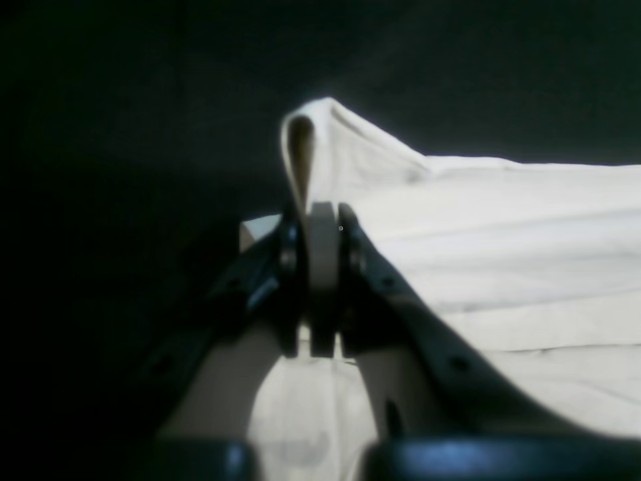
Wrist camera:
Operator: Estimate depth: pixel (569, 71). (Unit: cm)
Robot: Approximately 22.8 cm.
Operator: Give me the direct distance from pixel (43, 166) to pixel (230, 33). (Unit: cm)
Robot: About 12.0 cm, straight-line.
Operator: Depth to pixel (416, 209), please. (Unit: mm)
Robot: About 195 mm from the camera.
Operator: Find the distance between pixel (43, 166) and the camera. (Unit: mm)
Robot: 182 mm from the camera.
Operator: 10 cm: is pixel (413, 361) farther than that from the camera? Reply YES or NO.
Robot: NO
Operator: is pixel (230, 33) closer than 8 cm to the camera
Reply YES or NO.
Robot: NO
